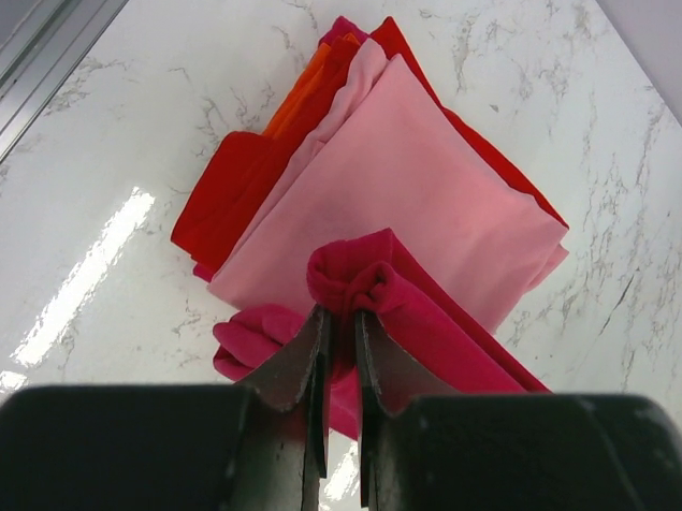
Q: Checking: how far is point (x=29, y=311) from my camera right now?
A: 0.301 metres
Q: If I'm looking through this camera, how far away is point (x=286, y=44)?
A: 0.337 metres
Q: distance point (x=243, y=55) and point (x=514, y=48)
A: 0.267 metres
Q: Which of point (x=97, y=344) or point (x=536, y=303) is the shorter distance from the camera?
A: point (x=97, y=344)
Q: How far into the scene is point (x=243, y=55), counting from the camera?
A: 0.327 metres
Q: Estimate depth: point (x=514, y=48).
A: 0.413 metres
